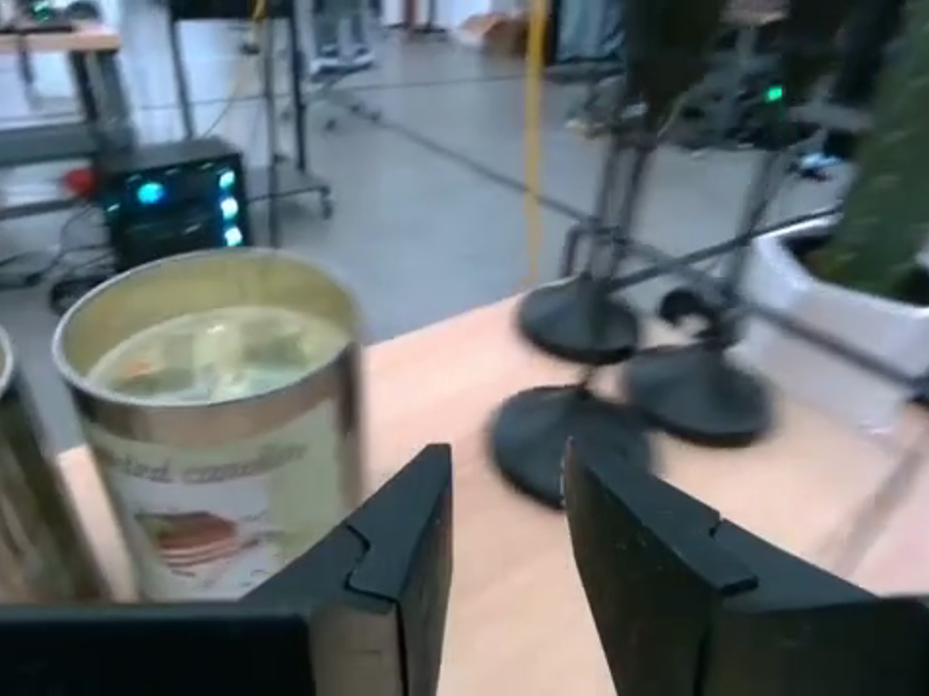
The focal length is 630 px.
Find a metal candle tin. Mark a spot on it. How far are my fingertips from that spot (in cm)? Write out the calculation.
Where the fingertips would meet: pixel (503, 464), depth ≈ 11.0 cm
Metal candle tin: pixel (222, 470), depth ≈ 14.1 cm
Ahead = object depth - fingertip depth = 14.1 - 11.0 = 3.1 cm
Right of the fingertips ≈ -6.0 cm
Down from the fingertips ≈ 0.7 cm
Total distance = √(ahead² + right² + down²) = √(3.1² + (-6.0)² + 0.7²) = 6.8 cm
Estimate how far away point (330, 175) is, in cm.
340.9
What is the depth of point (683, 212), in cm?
318.7
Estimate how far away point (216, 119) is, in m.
3.188
